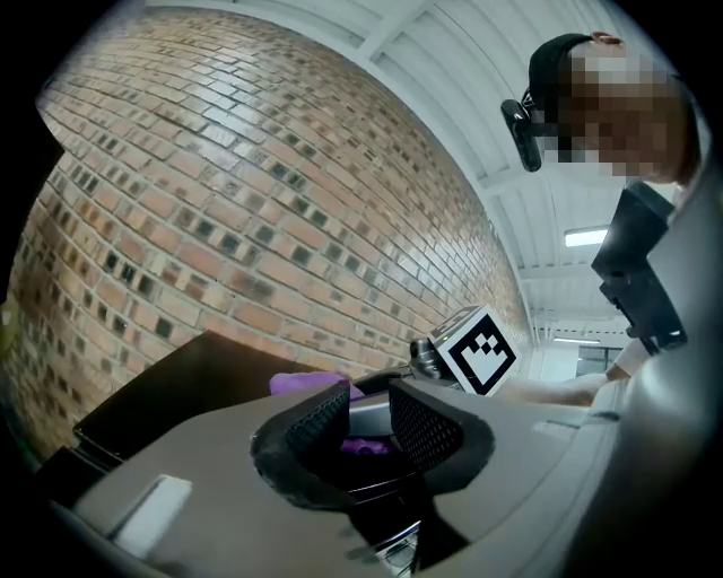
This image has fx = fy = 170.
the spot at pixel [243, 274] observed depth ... 34.8 cm
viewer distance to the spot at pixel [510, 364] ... 11.2 cm
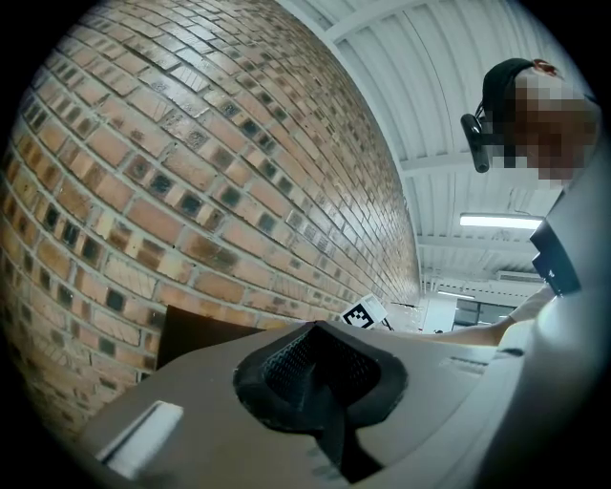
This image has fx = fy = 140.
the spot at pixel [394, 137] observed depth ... 123.7 cm
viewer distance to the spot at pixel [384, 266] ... 97.8 cm
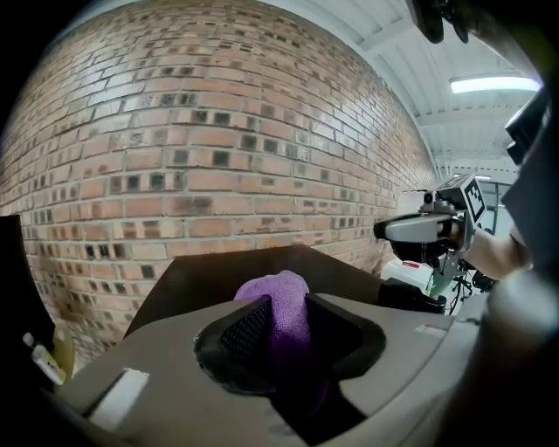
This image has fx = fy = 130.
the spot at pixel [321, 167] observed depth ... 46.2 cm
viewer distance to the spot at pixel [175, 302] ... 14.0 cm
